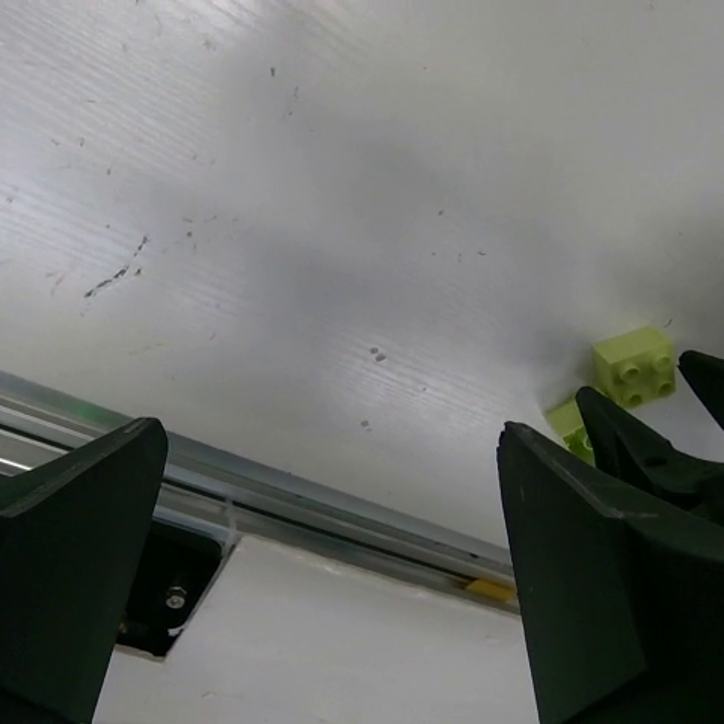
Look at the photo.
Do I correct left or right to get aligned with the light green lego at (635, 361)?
right
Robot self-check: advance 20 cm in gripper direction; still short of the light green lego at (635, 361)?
no
